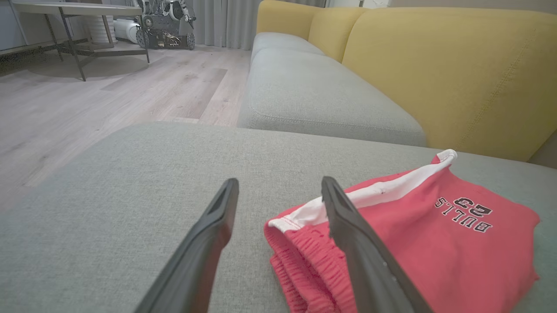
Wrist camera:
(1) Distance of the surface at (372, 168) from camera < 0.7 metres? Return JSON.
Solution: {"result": true}
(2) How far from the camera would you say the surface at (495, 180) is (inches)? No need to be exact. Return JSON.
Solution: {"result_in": 14}
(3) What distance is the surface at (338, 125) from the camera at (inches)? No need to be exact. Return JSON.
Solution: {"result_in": 23}
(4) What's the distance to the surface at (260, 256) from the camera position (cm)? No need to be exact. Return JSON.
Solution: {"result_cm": 19}
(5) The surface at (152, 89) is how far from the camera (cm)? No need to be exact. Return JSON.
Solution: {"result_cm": 149}
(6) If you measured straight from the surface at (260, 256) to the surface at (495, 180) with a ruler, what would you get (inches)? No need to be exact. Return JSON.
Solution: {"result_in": 16}
